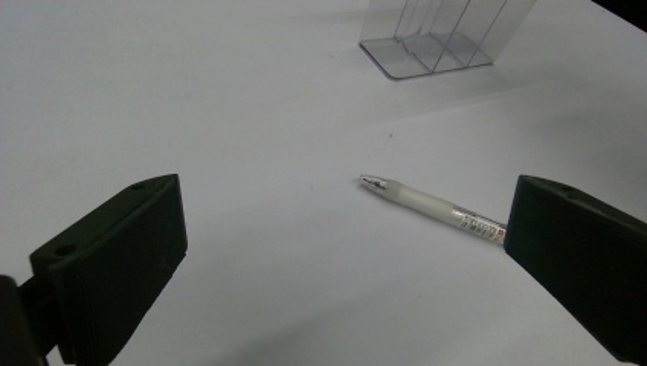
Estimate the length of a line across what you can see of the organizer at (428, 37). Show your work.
Actual span ≈ 13.6 cm
Edges: (360, 39), (508, 39)
Span in pixels = 508 − 360 = 148 px
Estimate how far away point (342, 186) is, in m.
0.196
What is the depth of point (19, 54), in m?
0.214
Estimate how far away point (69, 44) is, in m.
0.229
